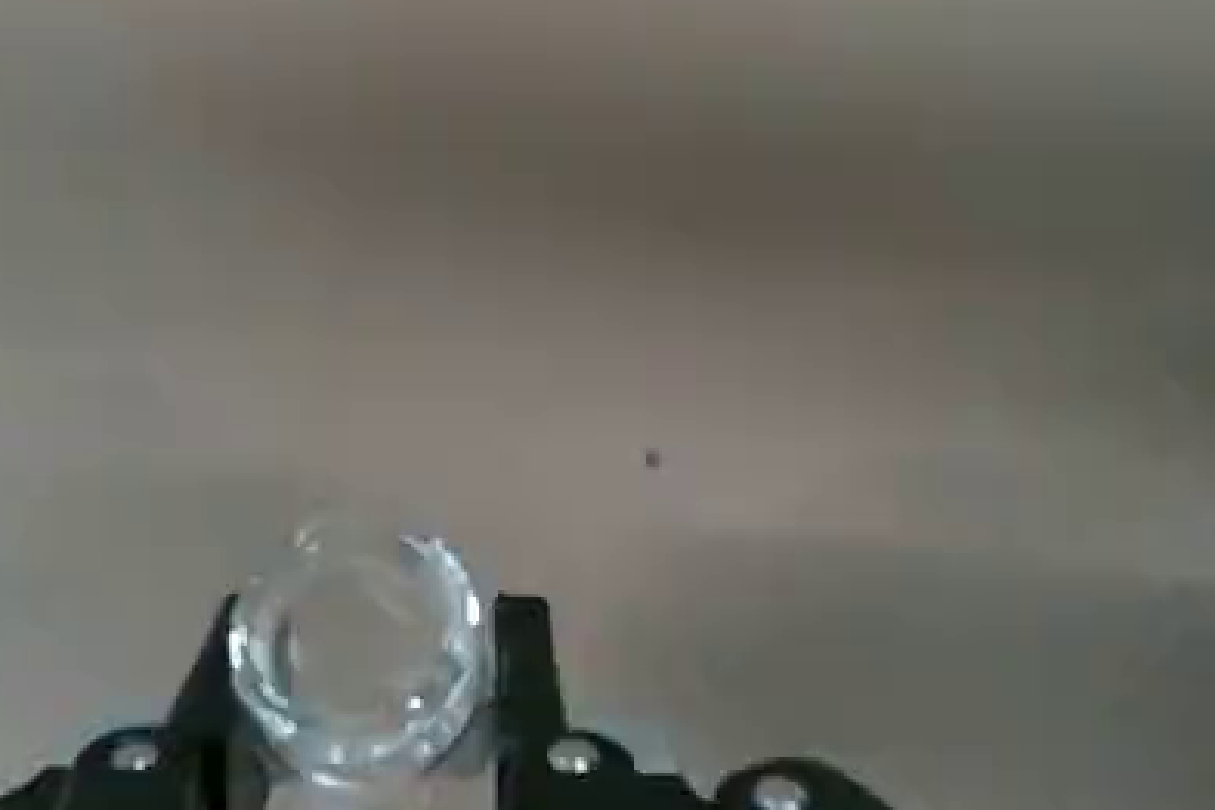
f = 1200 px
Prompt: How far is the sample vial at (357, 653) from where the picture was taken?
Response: The depth is 0.130 meters.

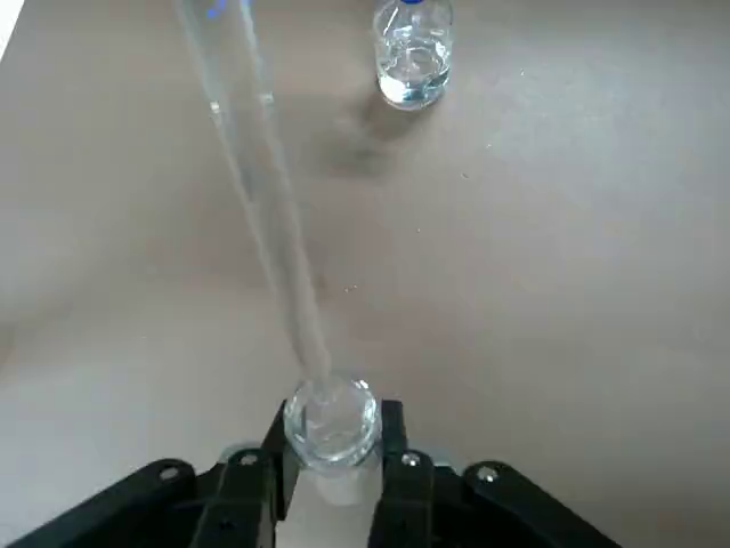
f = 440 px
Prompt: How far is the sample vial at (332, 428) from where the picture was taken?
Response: The depth is 0.122 meters.

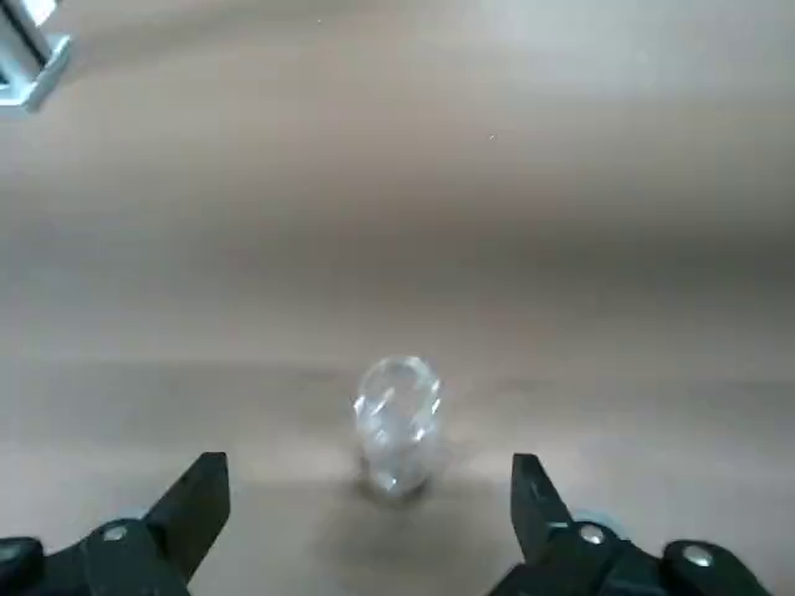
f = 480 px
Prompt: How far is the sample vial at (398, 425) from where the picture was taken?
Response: The depth is 0.204 meters.

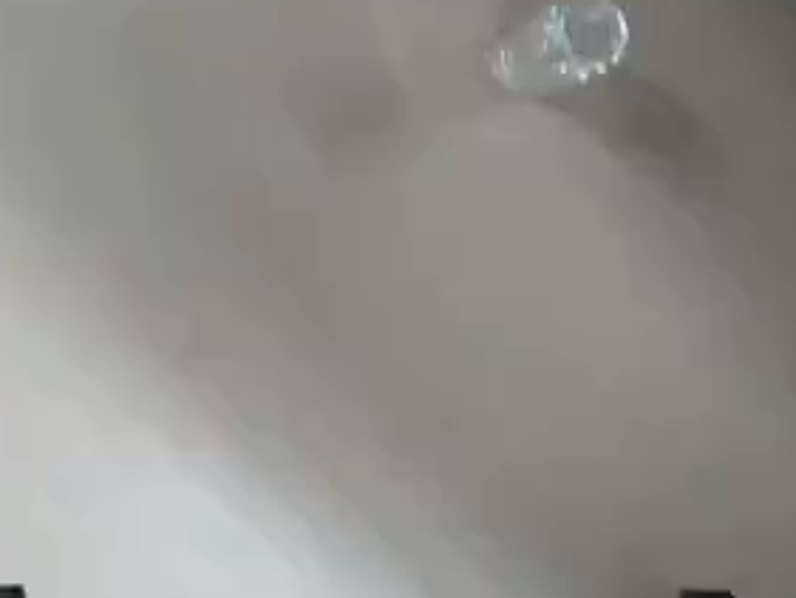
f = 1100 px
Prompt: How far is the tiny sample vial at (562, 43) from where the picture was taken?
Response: The depth is 0.403 meters.

